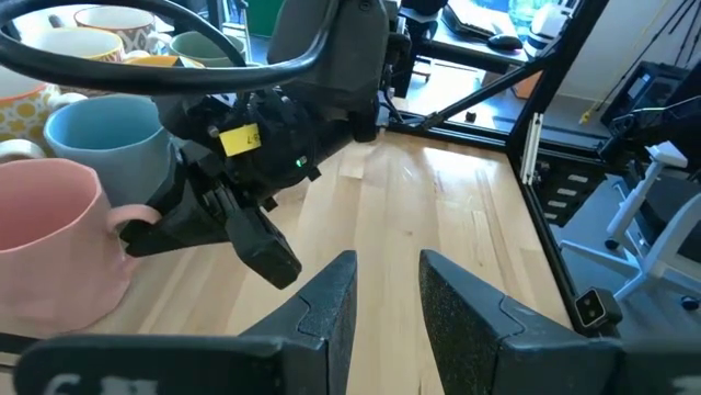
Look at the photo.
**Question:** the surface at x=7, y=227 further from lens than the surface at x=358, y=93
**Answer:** Yes

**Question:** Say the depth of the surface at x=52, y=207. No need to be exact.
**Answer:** 25 centimetres, roughly.

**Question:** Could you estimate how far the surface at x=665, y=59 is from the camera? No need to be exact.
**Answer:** About 292 centimetres from the camera.

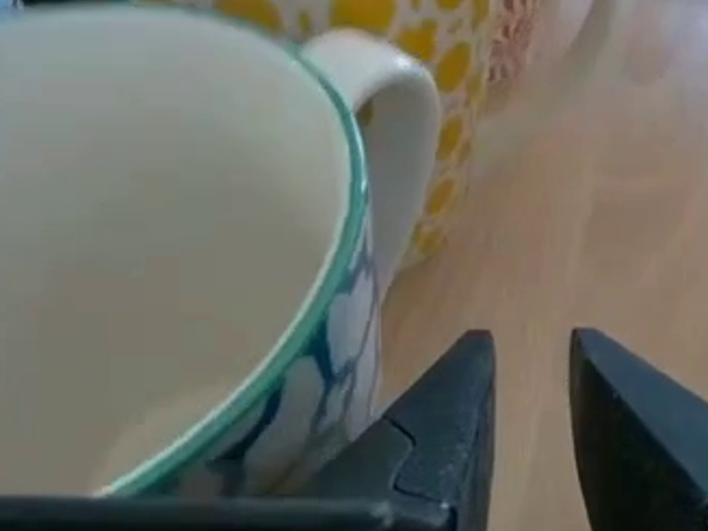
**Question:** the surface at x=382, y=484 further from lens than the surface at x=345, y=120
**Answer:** No

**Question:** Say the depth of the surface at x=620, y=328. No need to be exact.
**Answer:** 19 centimetres, roughly.

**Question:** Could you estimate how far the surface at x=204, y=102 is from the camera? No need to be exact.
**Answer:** About 11 centimetres from the camera.

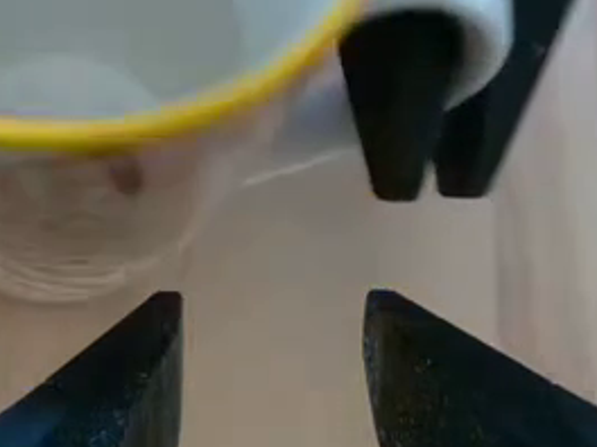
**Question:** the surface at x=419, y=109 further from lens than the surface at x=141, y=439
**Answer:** Yes

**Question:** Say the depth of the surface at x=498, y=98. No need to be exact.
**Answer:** 12 centimetres, roughly.

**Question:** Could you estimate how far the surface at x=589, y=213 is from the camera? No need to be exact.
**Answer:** About 25 centimetres from the camera.

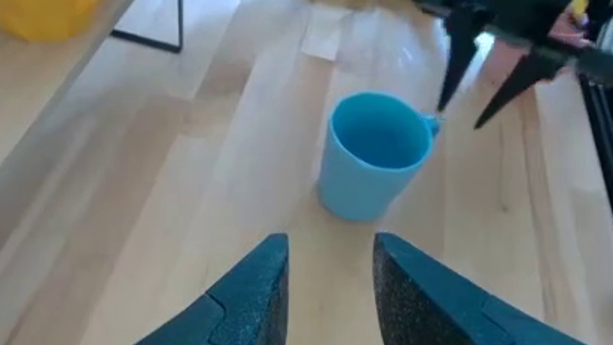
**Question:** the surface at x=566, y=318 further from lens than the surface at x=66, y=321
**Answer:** Yes

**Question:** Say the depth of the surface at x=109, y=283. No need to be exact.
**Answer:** 39 centimetres, roughly.

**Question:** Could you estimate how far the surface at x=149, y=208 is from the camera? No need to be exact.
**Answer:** About 44 centimetres from the camera.

